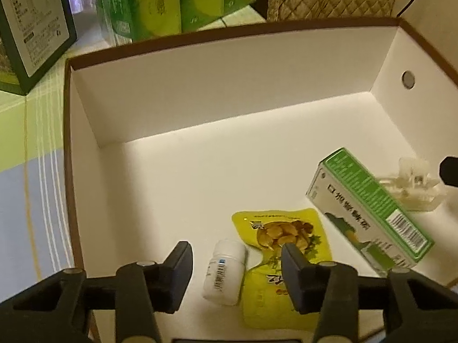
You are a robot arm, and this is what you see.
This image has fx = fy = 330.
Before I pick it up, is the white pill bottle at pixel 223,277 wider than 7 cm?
no
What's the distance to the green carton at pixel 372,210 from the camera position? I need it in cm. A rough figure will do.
It's 25 cm away.
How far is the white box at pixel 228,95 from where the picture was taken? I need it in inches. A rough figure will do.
I'd say 13 in.
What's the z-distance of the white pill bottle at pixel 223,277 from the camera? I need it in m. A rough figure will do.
Somewhere near 0.24 m.
